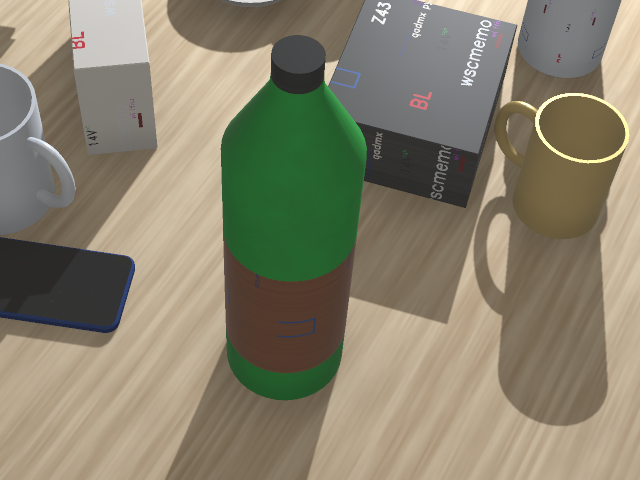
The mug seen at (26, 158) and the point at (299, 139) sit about 31.5 cm from each other.
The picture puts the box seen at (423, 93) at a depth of 95.9 cm.
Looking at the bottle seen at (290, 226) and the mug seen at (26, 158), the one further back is the mug.
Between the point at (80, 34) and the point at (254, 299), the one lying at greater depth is the point at (80, 34).
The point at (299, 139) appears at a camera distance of 65.7 cm.
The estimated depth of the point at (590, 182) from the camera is 90.5 cm.
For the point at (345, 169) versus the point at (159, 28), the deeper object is the point at (159, 28).
